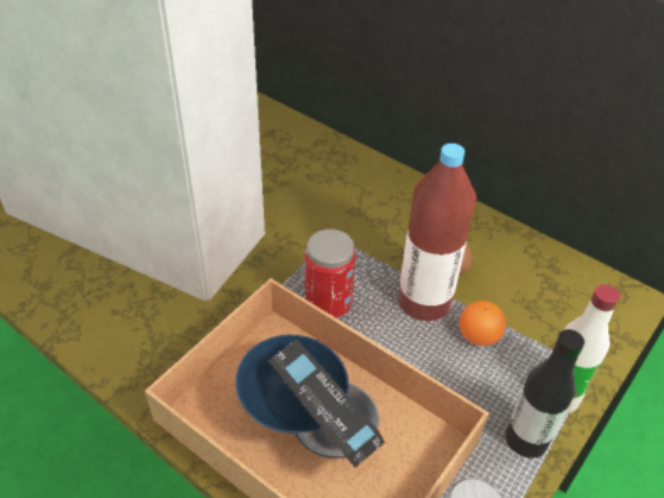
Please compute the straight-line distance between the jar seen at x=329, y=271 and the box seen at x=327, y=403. approx. 22.4 cm
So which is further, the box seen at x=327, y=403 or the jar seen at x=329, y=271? the jar
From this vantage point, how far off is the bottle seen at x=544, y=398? approx. 87.8 cm
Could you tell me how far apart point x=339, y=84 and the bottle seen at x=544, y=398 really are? approx. 87.6 cm
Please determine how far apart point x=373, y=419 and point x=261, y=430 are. approx. 15.7 cm
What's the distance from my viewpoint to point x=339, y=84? approx. 152.3 cm
